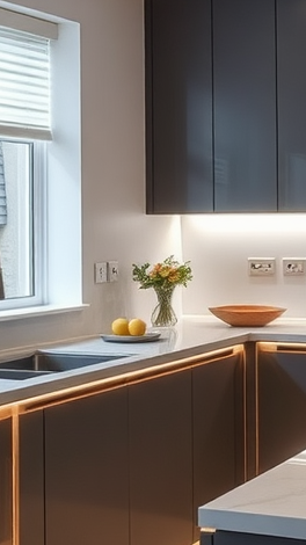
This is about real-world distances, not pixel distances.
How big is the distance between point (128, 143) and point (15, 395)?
83.4 inches

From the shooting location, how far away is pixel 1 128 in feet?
14.2

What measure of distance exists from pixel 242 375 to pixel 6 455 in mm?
1725

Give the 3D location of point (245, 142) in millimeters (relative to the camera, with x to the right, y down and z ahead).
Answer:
(424, -600, 5098)

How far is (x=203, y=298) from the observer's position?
5550mm

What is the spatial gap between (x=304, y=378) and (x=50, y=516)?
5.23 feet

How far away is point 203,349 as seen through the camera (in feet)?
14.3

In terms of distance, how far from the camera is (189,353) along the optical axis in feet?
14.0

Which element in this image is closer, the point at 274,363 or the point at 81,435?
the point at 81,435

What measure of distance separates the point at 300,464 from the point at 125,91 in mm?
3271

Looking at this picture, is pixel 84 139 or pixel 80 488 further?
pixel 84 139

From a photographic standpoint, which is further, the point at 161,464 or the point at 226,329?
the point at 226,329

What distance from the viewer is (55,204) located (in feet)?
15.6

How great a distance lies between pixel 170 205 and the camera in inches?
206

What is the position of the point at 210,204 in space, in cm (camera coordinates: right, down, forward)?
(27, -32, 518)

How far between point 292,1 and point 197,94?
609mm

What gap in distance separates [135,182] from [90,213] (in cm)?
45

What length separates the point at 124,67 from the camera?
5.07m

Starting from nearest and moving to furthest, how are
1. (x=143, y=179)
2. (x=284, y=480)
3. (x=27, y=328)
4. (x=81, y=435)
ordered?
1. (x=284, y=480)
2. (x=81, y=435)
3. (x=27, y=328)
4. (x=143, y=179)

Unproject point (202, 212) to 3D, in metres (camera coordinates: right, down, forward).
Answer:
(0.23, -0.28, 5.18)

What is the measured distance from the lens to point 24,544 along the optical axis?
10.9 feet

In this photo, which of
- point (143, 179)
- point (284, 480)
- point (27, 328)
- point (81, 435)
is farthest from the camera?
point (143, 179)

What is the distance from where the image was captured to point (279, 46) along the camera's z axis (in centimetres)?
500
